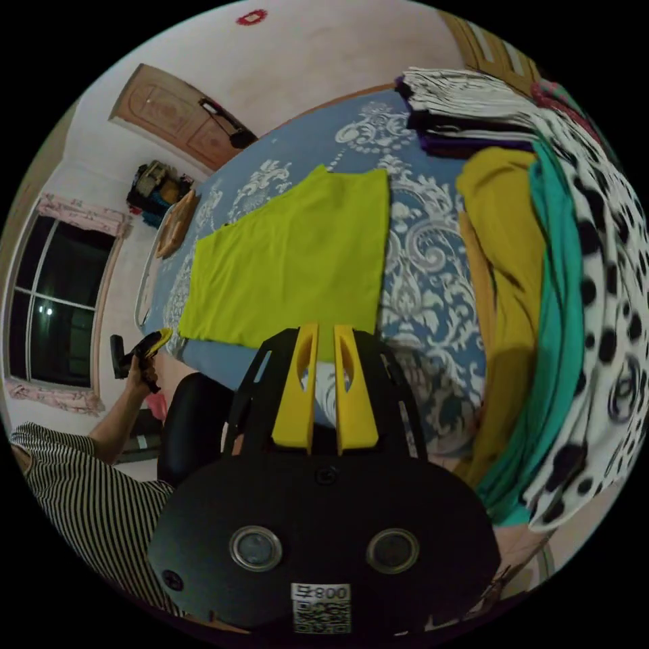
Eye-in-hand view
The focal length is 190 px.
In three-dimensional space, how far apart are point [388, 267] and point [255, 303]? Round it.
Answer: 31 centimeters.
Does point [428, 368] appear closer to the camera than point [388, 267] in this picture? Yes or no?
Answer: Yes.
Which is at less depth: point [255, 303] or point [252, 213]?
Answer: Point [255, 303].
Given point [226, 207] and point [193, 431], return the one farther from the camera.
Answer: Point [226, 207].
depth from camera for point [384, 246]
Round it.
Answer: 31 centimeters.
How far from point [428, 368] is point [193, 431]? Round it.
Answer: 65 centimeters.
